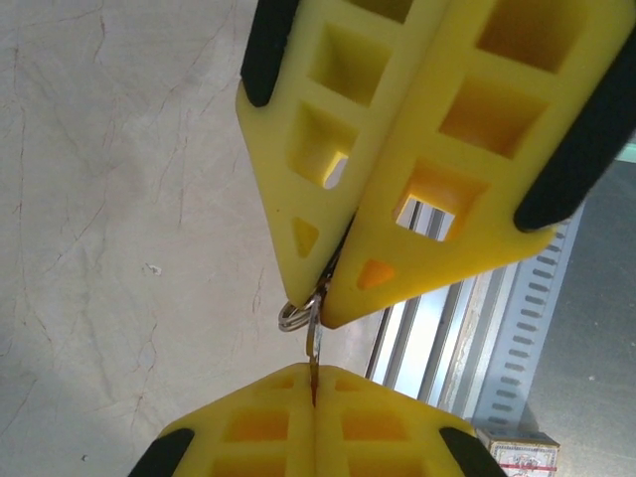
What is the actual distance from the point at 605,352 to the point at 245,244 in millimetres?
303

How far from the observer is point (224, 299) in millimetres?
269

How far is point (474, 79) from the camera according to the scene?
0.048 m

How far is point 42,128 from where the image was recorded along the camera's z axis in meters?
0.246

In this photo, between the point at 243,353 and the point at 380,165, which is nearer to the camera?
the point at 380,165

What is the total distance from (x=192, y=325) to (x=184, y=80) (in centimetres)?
16.4

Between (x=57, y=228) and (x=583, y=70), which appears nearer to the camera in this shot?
(x=583, y=70)

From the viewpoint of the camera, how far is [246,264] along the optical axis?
0.270 m

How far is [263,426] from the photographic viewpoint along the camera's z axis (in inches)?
2.82

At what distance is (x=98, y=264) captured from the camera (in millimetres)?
256

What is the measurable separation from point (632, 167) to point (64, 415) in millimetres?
460

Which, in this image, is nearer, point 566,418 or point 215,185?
point 215,185

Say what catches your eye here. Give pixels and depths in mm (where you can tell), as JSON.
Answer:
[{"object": "little ring", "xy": [292, 316]}, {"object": "tiny key", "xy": [312, 343], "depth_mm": 80}]

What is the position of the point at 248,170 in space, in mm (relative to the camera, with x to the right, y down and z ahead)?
(-43, -47, 266)

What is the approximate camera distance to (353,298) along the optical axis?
64mm

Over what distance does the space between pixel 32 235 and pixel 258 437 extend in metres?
0.249

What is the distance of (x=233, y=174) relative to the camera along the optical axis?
265mm

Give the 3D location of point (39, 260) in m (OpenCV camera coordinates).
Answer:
(-0.177, 0.014, 0.250)
